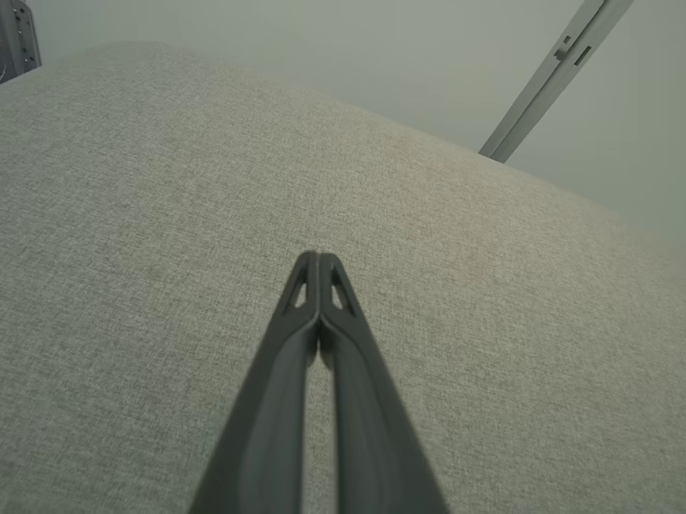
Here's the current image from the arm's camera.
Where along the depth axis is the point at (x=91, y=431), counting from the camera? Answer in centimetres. Approx. 12 cm
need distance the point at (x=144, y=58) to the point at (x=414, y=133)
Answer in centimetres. Approx. 27 cm
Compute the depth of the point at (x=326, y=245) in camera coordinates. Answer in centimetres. Approx. 21 cm
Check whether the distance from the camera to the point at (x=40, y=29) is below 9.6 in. No
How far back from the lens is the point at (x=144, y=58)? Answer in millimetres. Approx. 288 mm
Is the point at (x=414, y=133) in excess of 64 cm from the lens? No
